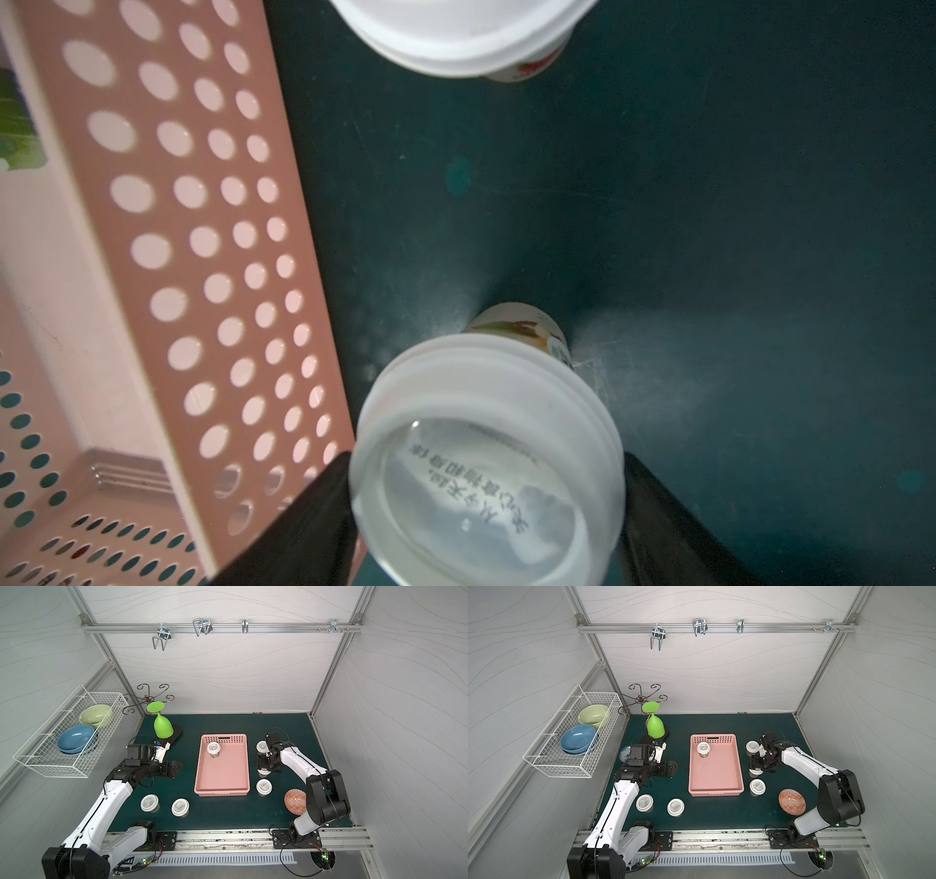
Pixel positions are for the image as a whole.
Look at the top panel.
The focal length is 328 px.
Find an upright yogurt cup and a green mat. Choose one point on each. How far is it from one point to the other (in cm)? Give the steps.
Upright yogurt cup: at (486, 502), depth ≈ 7.9 cm
Green mat: at (707, 203), depth ≈ 12.1 cm
Gap in the image plane ≈ 11.3 cm
Depth gap = 12.1 - 7.9 = 4.2 cm
Total distance = √(gap in the image plane² + depth gap²) = √(11.3² + 4.2²) = 12.1 cm
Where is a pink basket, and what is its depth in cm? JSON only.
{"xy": [166, 253], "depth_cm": 9.1}
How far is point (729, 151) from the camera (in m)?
0.115
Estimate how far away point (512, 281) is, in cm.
14.5
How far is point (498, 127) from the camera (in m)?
0.131
